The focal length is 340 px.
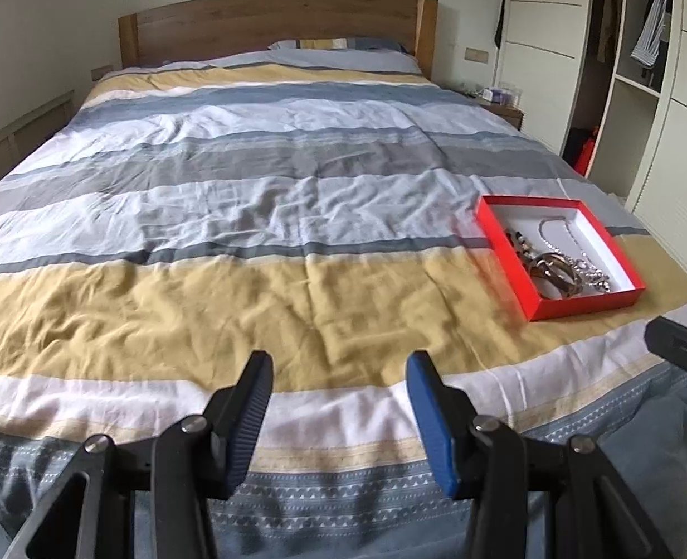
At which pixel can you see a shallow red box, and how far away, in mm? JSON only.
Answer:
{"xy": [588, 306], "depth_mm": 338}

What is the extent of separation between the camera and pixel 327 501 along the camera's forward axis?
0.207m

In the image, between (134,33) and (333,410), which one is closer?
(333,410)

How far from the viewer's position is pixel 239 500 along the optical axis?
0.641 feet

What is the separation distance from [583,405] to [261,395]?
0.320 meters

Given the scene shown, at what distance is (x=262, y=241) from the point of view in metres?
0.420

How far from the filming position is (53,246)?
14.83 inches

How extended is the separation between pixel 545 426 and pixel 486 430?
0.253m

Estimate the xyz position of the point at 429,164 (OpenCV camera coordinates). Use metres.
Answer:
(0.160, -0.213, 0.599)

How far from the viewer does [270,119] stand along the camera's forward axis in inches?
32.14

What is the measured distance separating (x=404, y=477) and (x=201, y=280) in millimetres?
282

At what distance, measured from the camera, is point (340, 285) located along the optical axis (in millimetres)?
370

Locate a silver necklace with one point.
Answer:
[576,250]

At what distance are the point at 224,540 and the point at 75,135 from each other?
1277mm

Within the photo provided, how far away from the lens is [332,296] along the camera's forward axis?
1.175 ft

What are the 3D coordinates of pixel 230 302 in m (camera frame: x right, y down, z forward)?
(-0.115, 0.023, 0.336)

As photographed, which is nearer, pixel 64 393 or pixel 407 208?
pixel 64 393

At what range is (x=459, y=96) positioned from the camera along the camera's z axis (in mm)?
1155

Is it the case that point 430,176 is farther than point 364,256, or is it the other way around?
point 430,176
